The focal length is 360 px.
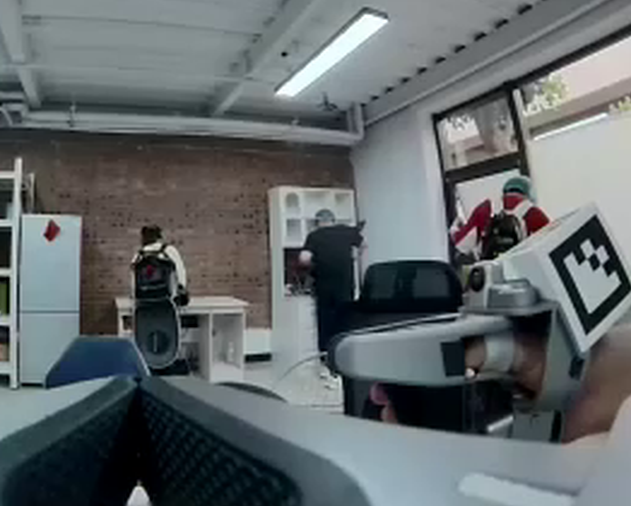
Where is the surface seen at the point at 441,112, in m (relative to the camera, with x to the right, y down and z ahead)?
(1.460, -1.462, 4.093)

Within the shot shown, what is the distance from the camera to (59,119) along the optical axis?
8.461ft

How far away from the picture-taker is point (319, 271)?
11.983ft

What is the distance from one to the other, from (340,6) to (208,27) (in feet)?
3.275

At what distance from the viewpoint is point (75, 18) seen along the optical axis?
1.802 meters

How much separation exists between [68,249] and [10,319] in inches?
30.71

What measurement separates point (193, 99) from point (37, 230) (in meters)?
2.258

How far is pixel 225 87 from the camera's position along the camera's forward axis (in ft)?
11.042

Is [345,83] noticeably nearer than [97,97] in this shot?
No

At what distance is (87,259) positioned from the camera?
3072mm

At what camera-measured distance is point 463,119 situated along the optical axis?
392.1cm

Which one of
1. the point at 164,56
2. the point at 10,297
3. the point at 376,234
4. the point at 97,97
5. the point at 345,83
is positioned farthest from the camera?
the point at 376,234

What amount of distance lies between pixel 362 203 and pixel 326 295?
64.99 inches

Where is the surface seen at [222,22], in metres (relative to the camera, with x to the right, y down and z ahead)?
(-0.556, -1.714, 2.357)

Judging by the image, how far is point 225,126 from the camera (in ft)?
11.696

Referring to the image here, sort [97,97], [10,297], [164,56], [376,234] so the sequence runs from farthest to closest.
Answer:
[376,234], [97,97], [164,56], [10,297]

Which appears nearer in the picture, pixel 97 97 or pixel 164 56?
pixel 164 56

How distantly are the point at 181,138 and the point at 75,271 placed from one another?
6.330ft

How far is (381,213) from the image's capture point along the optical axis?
183.47 inches

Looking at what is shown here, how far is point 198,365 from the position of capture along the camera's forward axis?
3537 mm

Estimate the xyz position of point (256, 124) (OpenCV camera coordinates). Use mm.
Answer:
(-548, -1341, 3681)

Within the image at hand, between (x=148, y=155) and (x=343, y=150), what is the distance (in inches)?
101.56

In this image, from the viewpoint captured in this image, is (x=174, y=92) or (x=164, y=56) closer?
(x=164, y=56)
